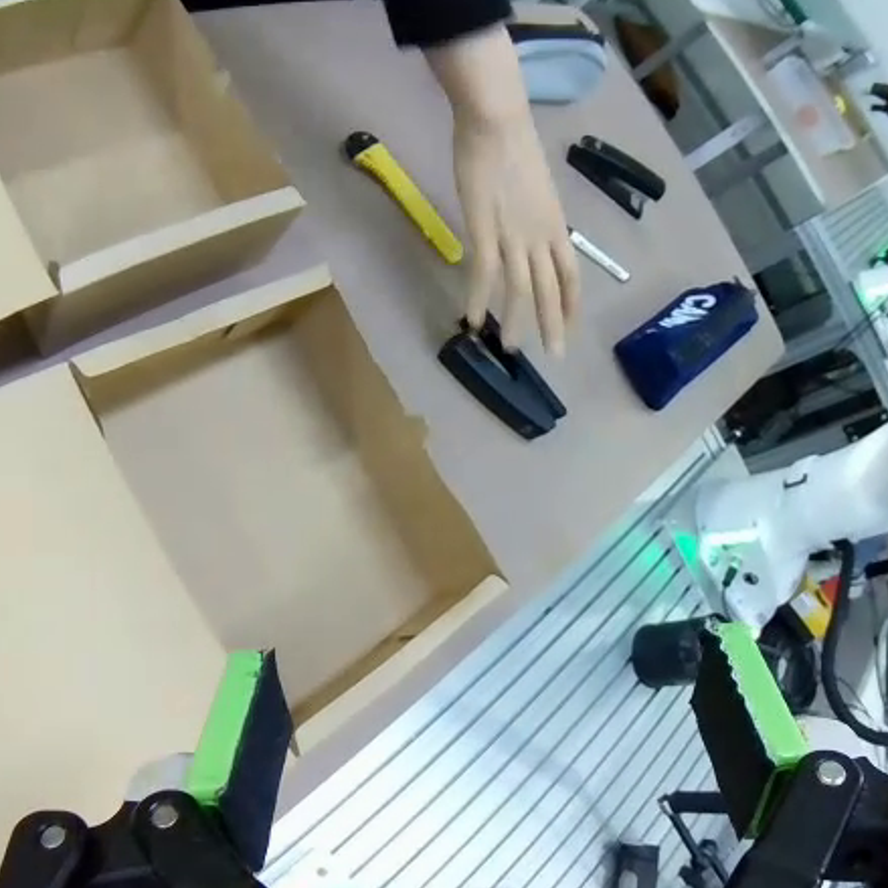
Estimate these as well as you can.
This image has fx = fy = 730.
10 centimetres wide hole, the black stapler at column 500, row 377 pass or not yep
